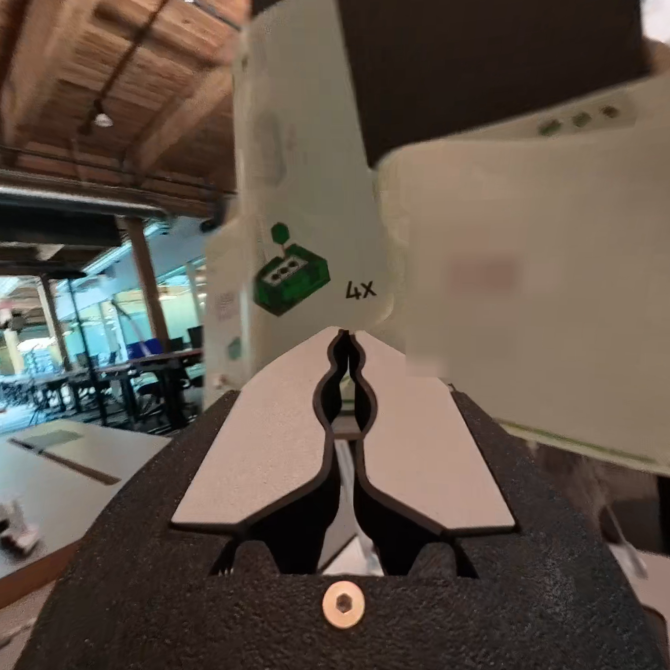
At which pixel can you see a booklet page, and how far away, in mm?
(309, 193), 190 mm

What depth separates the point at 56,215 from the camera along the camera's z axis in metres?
4.597

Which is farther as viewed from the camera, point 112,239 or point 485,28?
point 112,239

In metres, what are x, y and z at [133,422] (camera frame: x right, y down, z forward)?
(-2.452, 1.101, 4.365)

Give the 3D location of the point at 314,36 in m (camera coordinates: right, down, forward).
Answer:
(-0.010, -0.154, 0.198)

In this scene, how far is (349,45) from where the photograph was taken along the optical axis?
0.998 feet

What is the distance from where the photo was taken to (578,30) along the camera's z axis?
0.733 feet

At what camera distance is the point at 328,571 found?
1.043 ft

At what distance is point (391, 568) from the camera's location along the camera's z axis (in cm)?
27.9

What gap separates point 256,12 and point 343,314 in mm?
346

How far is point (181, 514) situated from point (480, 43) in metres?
0.320

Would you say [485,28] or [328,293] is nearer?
[328,293]

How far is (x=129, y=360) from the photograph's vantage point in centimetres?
379.1

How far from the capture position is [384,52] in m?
0.286

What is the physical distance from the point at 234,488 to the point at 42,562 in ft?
1.613

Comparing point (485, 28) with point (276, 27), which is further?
point (485, 28)

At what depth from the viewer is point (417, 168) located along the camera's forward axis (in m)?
0.232

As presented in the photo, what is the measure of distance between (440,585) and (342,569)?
1.074 ft
